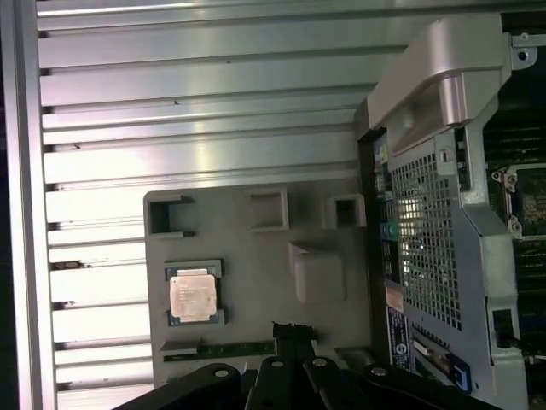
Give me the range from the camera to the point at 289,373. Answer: 10.8 centimeters.
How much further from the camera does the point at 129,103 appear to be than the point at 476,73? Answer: 16.1 centimeters.
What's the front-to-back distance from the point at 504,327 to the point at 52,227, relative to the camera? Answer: 16.3 centimeters.
